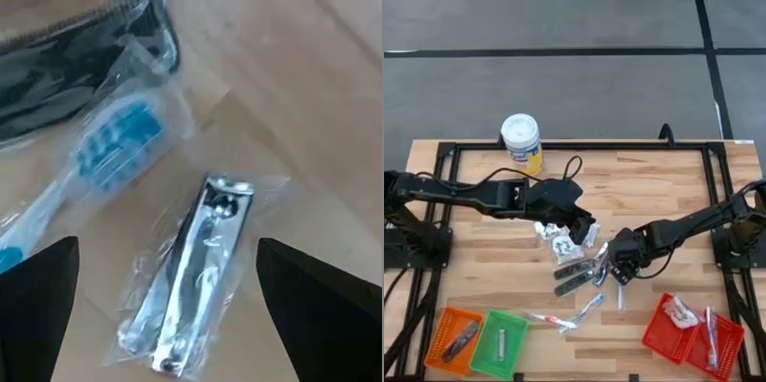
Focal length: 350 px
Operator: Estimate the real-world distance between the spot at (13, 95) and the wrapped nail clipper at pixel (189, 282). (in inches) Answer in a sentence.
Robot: The distance from the spot at (13, 95) to the wrapped nail clipper at pixel (189, 282) is 3.4 inches.
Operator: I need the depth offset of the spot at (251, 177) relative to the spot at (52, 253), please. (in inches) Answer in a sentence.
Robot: The spot at (251, 177) is more remote from the camera than the spot at (52, 253) by 1.2 inches.
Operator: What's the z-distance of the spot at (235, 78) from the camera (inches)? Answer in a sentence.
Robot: From the lens, the spot at (235, 78) is about 4.3 inches away.
